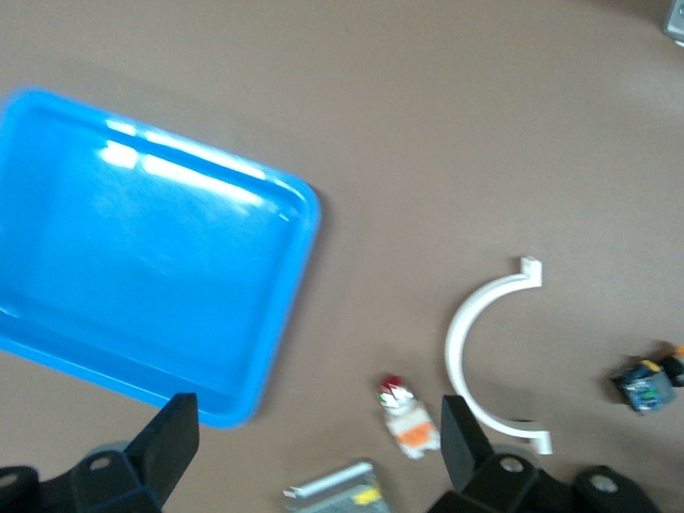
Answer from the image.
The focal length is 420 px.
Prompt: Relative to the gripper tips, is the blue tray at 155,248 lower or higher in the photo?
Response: In the photo, the blue tray at 155,248 appears higher than the gripper tips.

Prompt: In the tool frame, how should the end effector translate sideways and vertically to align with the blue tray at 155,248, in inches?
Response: You'd move 7.5 in to the left and 2.0 in up.

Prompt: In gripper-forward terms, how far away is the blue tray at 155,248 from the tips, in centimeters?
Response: Roughly 27.5 cm ahead of the tips.

